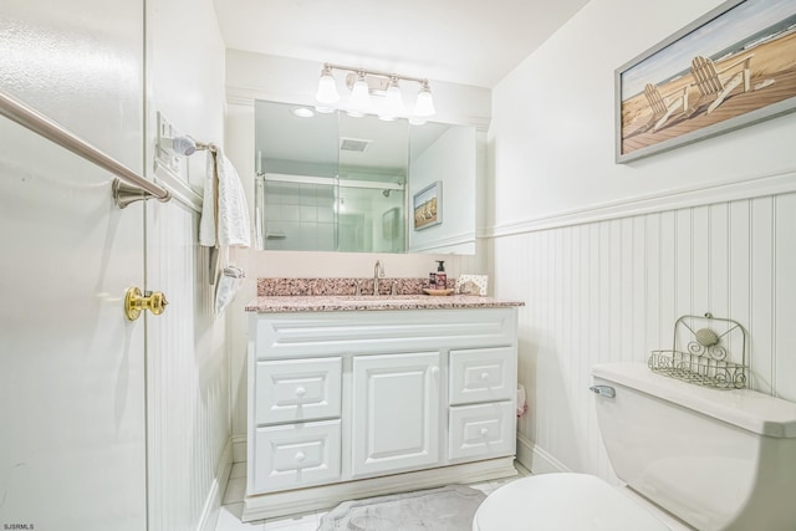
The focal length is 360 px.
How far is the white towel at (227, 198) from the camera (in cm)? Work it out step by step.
Opposite edges: (222, 150), (220, 246)
Real span ≈ 33.0 cm
Apparent span = √((222 − 220)² + (246 − 150)²) = 96 px
Distance from the camera = focal length × real span ÷ apparent span = 360 × 33.0 ÷ 96 = 123.8 cm
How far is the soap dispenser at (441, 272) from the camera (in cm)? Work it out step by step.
Opposite edges: (440, 260), (441, 289)
Real span ≈ 17.1 cm
Apparent span = √((441 − 440)² + (289 − 260)²) = 29 px
Distance from the camera = focal length × real span ÷ apparent span = 360 × 17.1 ÷ 29 = 212.3 cm
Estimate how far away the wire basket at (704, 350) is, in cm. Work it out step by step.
Opposite edges: (649, 355), (746, 354)
Real span ≈ 28.9 cm
Apparent span = √((746 − 649)² + (355 − 354)²) = 97 px
Distance from the camera = focal length × real span ÷ apparent span = 360 × 28.9 ÷ 97 = 107.3 cm
